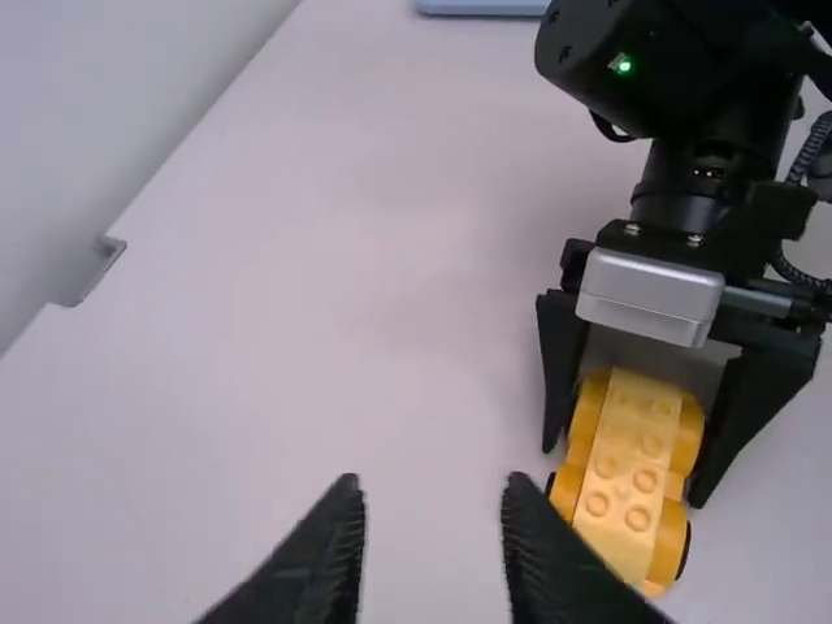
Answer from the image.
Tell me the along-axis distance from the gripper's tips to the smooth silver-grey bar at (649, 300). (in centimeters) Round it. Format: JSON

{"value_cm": 9}

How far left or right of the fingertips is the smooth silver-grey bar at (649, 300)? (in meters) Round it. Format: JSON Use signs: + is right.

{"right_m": 0.08}

